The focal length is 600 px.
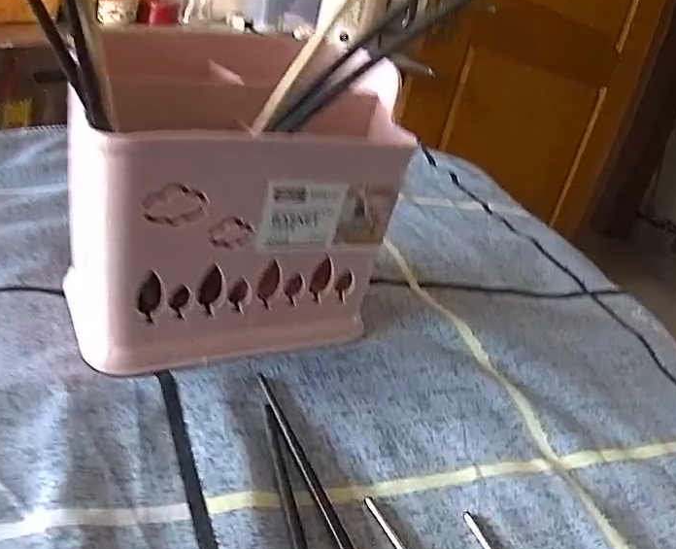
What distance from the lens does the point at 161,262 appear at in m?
0.241

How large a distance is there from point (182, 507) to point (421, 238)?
0.978 ft

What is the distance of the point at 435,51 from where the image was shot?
144.4cm

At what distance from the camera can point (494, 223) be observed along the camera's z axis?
20.77 inches

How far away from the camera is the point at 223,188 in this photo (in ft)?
0.774

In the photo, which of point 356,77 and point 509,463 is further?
point 509,463

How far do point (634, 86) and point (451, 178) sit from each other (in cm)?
147.6

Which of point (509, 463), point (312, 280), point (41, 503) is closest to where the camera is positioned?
point (41, 503)

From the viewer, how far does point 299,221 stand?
0.263m

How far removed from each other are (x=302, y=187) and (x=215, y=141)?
4.6 centimetres

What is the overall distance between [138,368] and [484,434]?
6.35 inches

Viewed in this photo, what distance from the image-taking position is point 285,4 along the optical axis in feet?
4.565

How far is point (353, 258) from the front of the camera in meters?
0.292

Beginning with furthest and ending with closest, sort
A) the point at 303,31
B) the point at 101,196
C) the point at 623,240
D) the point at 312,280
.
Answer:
the point at 623,240
the point at 303,31
the point at 312,280
the point at 101,196

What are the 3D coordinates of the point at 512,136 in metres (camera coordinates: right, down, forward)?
(0.499, -0.424, 1.673)

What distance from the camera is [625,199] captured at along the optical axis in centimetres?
310.8

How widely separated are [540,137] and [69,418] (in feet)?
5.643

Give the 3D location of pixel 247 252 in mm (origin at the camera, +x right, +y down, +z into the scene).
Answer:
(-39, -10, 258)

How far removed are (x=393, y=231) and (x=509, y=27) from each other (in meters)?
1.283

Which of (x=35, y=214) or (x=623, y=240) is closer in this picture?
(x=35, y=214)

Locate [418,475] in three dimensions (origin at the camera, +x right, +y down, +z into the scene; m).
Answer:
(0.034, 0.082, 0.234)

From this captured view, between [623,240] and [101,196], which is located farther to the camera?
[623,240]

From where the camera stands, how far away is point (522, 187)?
1.784 m
